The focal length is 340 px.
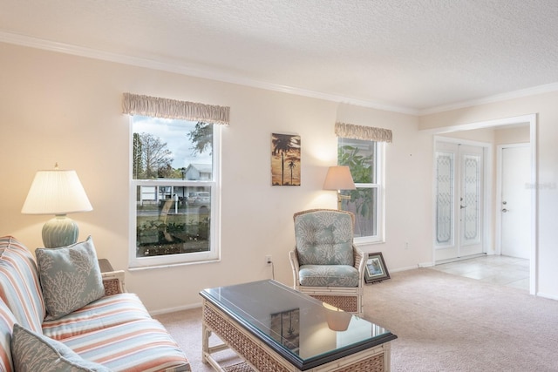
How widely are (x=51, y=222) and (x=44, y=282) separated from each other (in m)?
0.66

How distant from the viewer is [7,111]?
107 inches

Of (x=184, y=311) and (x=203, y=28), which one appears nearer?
(x=203, y=28)

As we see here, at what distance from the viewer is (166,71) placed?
10.9ft

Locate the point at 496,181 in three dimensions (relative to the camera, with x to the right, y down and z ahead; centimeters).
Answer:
(406, -8, 638)

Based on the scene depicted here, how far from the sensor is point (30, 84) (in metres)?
2.79

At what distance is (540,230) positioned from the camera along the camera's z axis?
13.0 feet

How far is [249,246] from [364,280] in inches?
63.6

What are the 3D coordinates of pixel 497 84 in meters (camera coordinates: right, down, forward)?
(2.50, -1.16, 3.92)

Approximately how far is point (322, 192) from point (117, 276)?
2651 millimetres

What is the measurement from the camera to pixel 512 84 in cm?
388

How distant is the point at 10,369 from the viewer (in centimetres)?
103

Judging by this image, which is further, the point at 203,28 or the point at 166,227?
the point at 166,227

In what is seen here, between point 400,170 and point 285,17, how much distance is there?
333 centimetres

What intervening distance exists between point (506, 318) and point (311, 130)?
2824 mm

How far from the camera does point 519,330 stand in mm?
2992

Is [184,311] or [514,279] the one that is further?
[514,279]

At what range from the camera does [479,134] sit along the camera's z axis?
6.15 metres

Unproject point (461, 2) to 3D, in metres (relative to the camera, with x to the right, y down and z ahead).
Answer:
(1.16, -1.17, 2.16)

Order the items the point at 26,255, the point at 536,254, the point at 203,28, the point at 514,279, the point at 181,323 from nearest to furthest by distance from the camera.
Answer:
1. the point at 26,255
2. the point at 203,28
3. the point at 181,323
4. the point at 536,254
5. the point at 514,279

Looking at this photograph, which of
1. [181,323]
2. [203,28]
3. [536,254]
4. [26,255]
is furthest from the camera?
[536,254]

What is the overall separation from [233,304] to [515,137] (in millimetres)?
6213

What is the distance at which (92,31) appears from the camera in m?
2.67
